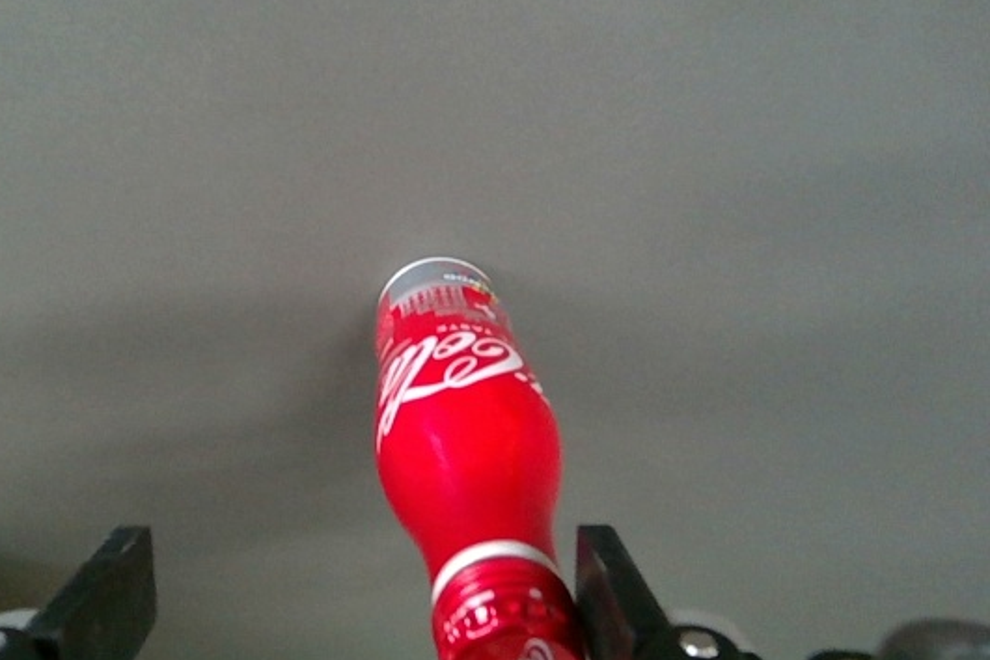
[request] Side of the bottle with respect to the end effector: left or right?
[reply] Right
